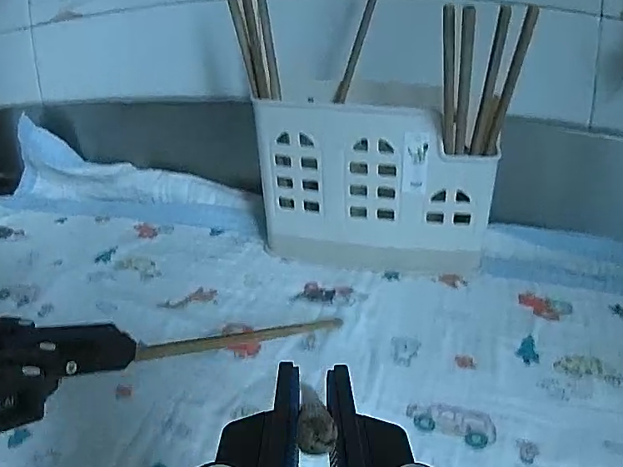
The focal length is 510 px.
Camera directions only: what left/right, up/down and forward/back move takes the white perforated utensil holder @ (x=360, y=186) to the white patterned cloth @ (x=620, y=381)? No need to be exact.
right by 0.17 m, then down by 0.14 m, then back by 0.10 m
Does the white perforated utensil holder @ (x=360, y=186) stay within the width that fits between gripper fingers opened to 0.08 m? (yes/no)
no
